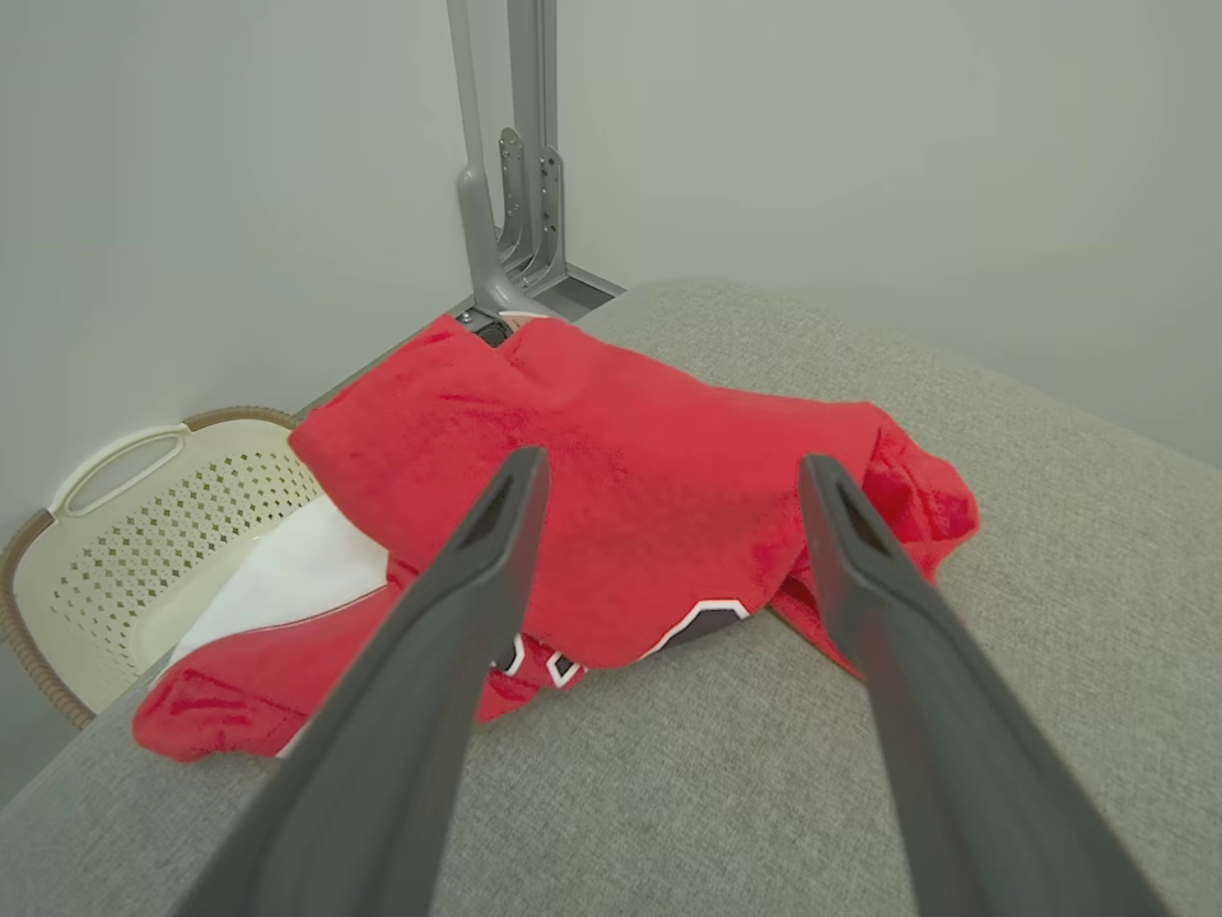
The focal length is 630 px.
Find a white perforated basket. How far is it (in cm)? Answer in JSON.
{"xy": [117, 562], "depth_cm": 51.6}
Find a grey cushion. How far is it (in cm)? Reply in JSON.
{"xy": [1221, 641], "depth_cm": 23.1}
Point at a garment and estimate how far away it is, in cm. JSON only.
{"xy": [672, 545], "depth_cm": 19.9}
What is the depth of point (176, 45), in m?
0.42
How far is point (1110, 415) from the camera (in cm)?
59.3
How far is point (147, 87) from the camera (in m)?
0.41
